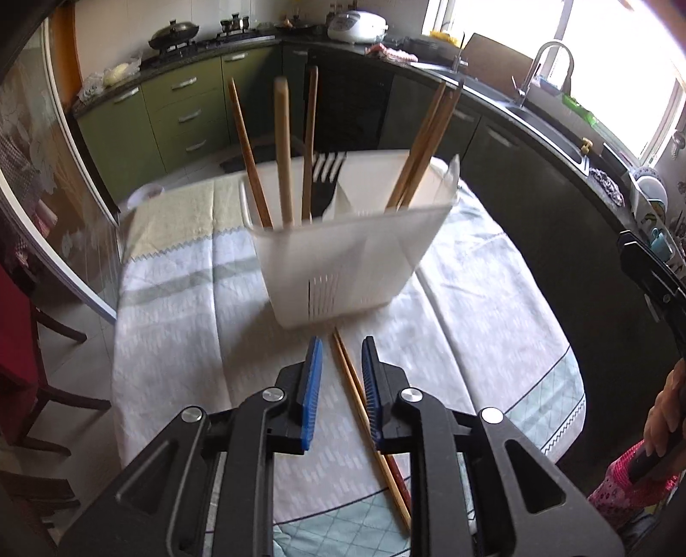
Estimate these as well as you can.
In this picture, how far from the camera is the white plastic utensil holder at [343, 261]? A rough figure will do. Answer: About 18 cm.
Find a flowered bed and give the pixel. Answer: This image doesn't seem to have a flowered bed in it.
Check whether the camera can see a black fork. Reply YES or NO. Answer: YES.
